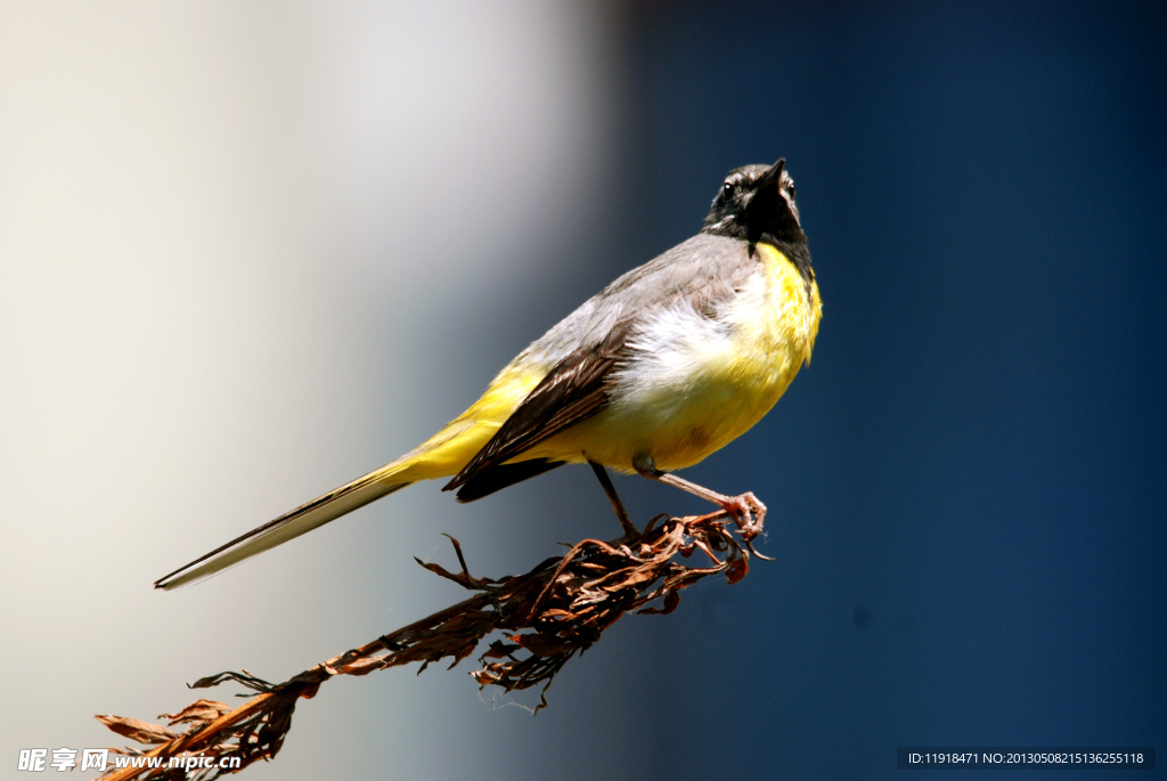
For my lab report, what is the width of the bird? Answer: roughly 2.6 inches
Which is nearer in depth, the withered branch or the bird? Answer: the withered branch
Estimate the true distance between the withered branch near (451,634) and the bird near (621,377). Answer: roughly 3.1 inches
